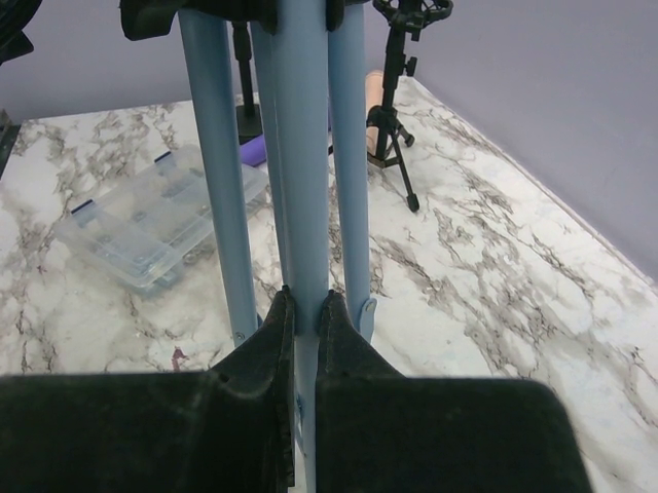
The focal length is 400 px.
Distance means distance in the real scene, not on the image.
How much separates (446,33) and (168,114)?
503mm

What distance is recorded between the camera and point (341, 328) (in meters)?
0.106

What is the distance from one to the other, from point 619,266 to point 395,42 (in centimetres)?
36.3

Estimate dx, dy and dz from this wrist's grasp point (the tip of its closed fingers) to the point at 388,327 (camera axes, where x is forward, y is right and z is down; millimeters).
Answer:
(244, 60, 56)

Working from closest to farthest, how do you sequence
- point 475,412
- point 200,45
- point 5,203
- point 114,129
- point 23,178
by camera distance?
point 475,412 → point 200,45 → point 5,203 → point 23,178 → point 114,129

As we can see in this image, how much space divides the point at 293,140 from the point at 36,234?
0.494m

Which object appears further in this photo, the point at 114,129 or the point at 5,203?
the point at 114,129

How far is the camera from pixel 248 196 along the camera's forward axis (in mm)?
474

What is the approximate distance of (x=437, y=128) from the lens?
66.9cm

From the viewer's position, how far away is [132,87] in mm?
701

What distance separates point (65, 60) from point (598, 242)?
82.9cm

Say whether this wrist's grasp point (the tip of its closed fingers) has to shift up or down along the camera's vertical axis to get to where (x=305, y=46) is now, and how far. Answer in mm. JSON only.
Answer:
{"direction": "up", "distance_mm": 67}

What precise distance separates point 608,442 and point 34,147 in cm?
78.7

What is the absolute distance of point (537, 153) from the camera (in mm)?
577

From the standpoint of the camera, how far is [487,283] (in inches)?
17.14

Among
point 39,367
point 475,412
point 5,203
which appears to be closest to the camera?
point 475,412

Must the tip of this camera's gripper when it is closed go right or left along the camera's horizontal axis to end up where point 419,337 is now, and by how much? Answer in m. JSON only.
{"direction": "right", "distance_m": 0.090}

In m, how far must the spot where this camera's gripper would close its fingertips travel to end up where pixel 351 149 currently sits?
0.058

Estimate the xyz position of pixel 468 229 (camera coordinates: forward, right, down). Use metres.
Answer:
(0.496, 0.168, -0.025)

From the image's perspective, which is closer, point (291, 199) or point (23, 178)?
point (291, 199)

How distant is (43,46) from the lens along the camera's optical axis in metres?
0.622

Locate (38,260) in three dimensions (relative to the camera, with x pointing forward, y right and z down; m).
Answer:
(0.439, -0.324, 0.012)

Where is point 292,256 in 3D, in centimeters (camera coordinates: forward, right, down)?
(12.4, -1.2, 0.2)

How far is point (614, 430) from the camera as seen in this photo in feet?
1.074

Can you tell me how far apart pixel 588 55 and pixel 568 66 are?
0.098ft

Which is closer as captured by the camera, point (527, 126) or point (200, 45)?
point (200, 45)

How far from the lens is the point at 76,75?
0.663 m
